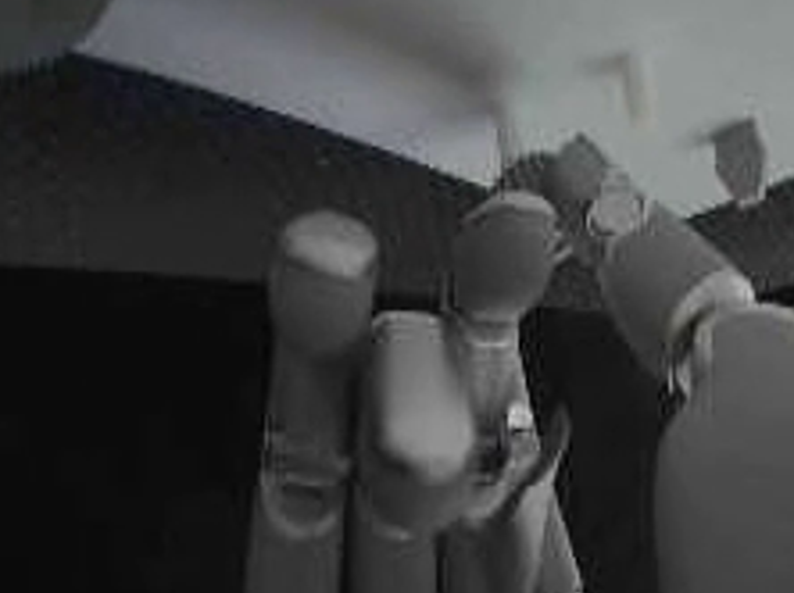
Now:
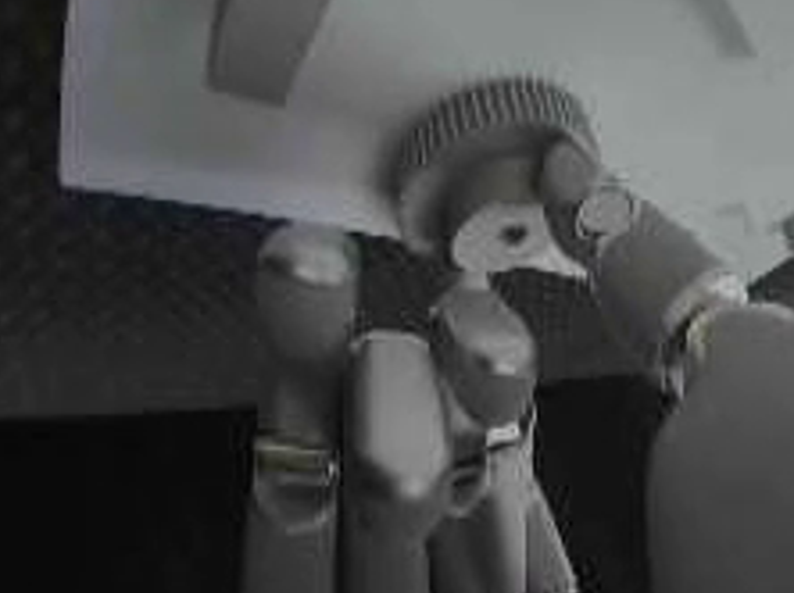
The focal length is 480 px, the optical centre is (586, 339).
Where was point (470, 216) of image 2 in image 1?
moved
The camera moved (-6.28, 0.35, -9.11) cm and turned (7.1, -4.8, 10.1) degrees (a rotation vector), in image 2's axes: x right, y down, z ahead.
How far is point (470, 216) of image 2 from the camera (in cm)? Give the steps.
Same point in image 1: it moved, so can't triangulate
Depth ≈ 11.9 cm
